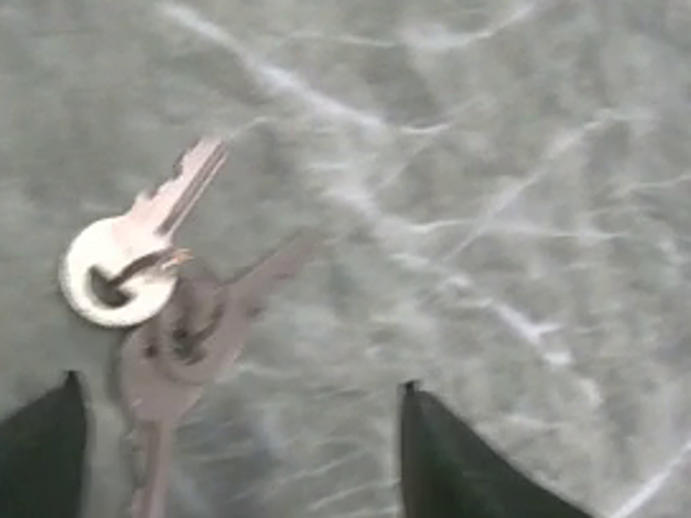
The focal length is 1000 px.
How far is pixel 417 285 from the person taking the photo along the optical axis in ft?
0.69

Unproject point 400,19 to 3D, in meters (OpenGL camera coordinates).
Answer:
(0.011, 0.049, -0.208)

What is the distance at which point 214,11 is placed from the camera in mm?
182

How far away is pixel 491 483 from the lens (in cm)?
10.5

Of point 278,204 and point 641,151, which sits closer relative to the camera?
point 278,204

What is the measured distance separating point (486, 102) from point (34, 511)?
14.1 cm

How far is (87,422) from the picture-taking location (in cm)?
16.7

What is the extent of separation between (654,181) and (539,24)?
5.3 centimetres

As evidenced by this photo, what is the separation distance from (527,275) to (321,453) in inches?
2.60

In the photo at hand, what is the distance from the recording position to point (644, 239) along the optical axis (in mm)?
254

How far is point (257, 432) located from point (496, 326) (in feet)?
0.21

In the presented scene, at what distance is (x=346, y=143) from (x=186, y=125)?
3.5 centimetres

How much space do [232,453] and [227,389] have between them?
12 mm

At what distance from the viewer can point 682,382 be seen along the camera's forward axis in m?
0.26

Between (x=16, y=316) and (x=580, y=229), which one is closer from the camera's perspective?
(x=16, y=316)

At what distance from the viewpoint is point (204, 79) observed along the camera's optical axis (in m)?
0.18

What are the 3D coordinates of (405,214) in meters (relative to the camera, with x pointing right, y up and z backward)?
(0.012, 0.009, -0.209)

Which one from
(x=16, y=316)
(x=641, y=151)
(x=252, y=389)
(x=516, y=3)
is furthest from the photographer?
(x=641, y=151)

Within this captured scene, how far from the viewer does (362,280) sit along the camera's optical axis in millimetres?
202

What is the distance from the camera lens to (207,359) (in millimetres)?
181

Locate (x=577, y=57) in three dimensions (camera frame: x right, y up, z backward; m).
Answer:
(0.054, 0.047, -0.239)

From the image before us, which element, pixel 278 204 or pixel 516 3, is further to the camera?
pixel 516 3

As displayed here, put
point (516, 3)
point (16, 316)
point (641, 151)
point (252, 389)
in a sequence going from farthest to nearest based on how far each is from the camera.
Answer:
point (641, 151), point (516, 3), point (252, 389), point (16, 316)
